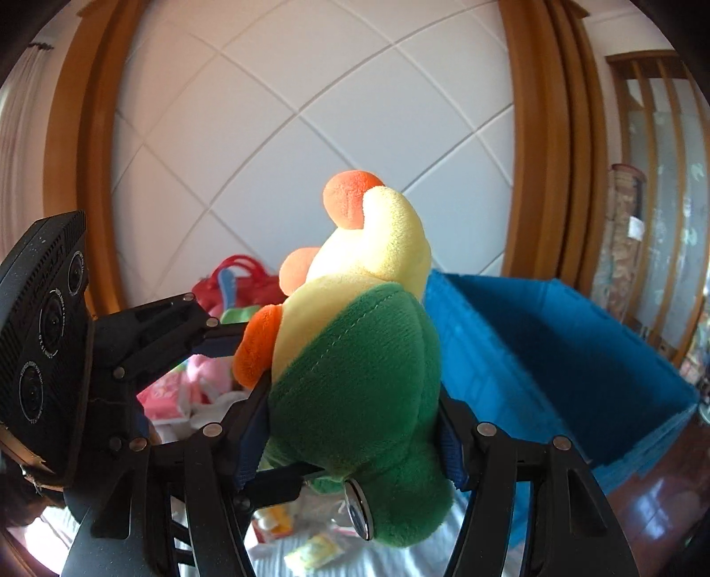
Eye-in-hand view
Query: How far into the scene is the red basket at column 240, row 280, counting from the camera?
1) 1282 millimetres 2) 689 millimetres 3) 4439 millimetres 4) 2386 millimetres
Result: 2)
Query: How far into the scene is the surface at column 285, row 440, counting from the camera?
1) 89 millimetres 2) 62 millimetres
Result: 1)
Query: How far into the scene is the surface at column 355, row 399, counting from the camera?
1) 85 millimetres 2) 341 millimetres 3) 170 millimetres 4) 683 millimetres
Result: 1)
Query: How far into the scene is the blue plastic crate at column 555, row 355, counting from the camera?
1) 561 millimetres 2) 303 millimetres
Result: 1)
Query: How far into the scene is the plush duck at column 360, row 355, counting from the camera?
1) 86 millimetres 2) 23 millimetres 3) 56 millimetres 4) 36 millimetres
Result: 1)
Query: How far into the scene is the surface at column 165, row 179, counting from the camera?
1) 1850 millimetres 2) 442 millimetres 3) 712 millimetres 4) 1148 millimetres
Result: 3)
